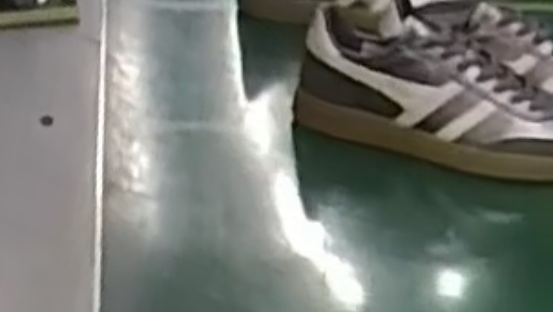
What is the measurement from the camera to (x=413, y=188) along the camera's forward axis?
3.178ft

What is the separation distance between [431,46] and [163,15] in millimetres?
502

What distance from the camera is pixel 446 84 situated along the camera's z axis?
927 millimetres

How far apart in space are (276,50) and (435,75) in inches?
10.45

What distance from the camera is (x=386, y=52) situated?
0.95 metres

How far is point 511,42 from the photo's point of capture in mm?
976

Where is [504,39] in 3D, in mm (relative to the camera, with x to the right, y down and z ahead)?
(183, -94, 974)

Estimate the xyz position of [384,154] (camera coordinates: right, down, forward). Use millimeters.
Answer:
(86, -2, 963)

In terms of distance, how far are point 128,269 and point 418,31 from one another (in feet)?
0.97

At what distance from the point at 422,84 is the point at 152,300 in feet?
0.94

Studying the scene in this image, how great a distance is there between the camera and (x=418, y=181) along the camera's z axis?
0.96m

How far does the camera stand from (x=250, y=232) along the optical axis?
0.86 m

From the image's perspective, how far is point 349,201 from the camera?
3.196 feet

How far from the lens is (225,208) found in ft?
2.88

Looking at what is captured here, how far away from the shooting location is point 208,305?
0.75m

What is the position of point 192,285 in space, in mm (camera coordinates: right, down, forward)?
(-55, 84, 772)
